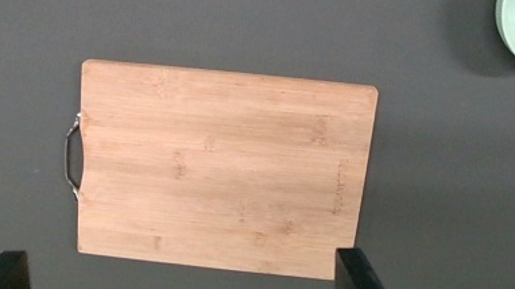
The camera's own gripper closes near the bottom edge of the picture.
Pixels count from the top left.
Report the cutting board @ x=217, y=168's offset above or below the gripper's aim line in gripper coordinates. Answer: 7.1 centimeters down
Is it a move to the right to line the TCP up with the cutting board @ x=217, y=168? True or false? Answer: True
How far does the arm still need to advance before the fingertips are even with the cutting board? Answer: 43.2 centimeters
